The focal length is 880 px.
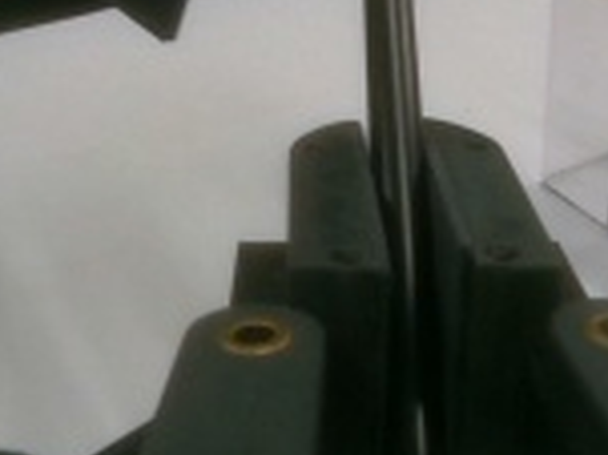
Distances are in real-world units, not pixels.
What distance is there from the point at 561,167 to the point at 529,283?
28.1cm

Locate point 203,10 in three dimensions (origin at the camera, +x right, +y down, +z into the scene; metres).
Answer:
(-0.061, -0.133, 0.526)

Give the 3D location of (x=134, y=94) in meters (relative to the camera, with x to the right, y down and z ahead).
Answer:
(-0.085, -0.067, 0.437)

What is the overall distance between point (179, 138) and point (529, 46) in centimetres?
19.5

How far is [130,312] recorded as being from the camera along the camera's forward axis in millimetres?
304

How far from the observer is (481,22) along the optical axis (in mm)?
488

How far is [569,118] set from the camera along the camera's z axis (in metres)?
0.320

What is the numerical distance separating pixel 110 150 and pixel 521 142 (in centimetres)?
18.2

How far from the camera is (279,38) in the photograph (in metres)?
0.482

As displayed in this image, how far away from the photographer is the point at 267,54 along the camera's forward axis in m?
0.466

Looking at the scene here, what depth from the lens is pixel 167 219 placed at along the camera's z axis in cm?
34.7

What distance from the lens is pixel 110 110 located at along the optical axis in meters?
0.425

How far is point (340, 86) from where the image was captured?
43.2 cm

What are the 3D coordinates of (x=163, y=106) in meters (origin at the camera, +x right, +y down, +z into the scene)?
(-0.069, -0.059, 0.424)

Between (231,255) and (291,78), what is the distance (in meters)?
0.145

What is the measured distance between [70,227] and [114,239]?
0.022 meters

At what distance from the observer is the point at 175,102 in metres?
0.426
